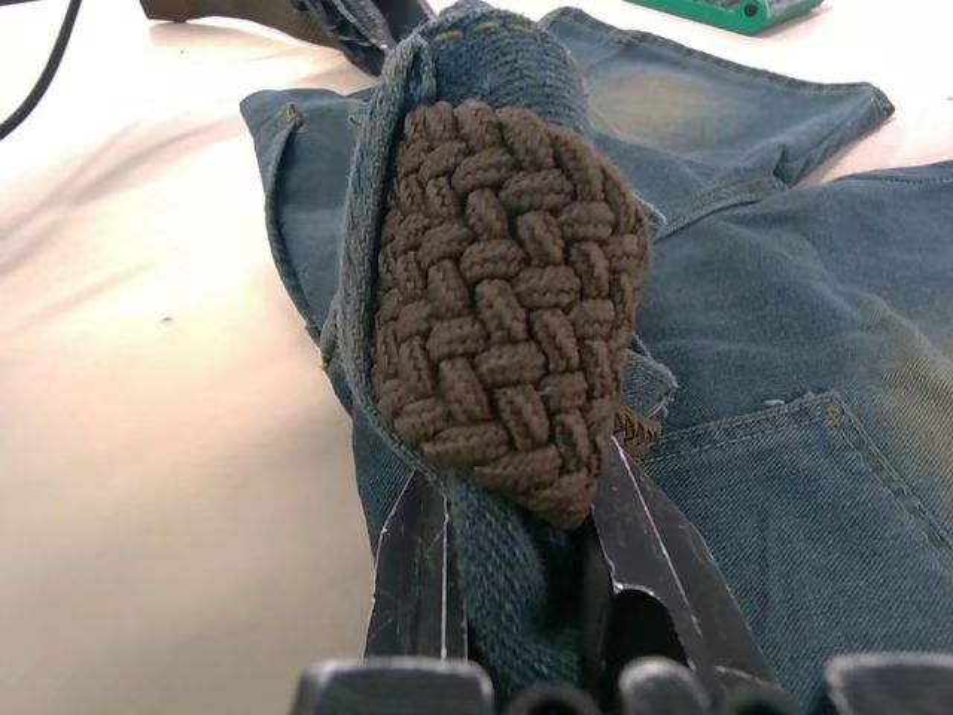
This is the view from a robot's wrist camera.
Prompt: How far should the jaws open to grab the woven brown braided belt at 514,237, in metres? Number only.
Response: 0.030

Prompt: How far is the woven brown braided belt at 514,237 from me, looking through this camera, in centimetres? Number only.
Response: 6.6

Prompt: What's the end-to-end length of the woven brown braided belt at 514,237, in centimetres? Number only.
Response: 4.2

